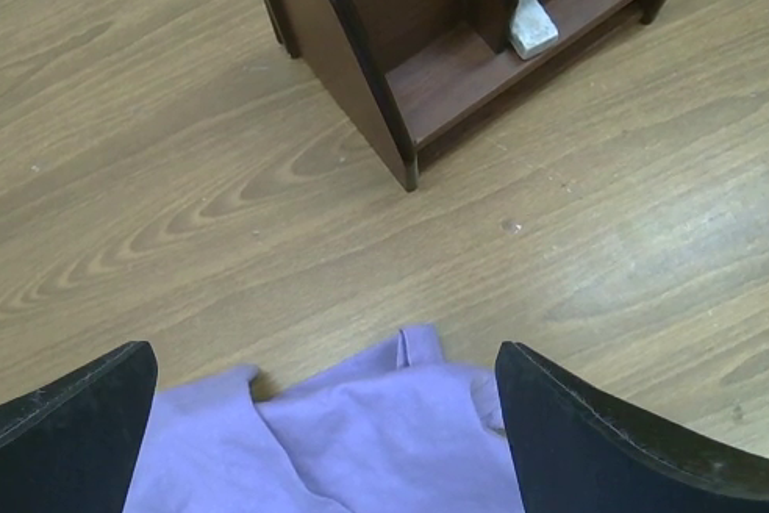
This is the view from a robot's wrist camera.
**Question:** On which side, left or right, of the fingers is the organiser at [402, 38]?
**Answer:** Right

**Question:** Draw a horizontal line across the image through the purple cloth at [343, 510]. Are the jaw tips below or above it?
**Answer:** Above

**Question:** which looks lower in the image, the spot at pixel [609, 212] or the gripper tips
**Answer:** The gripper tips

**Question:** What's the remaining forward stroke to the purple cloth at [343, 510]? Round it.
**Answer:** 3 centimeters

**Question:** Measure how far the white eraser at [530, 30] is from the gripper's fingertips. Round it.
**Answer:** 25 centimeters

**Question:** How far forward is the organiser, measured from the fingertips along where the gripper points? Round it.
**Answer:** 22 centimeters

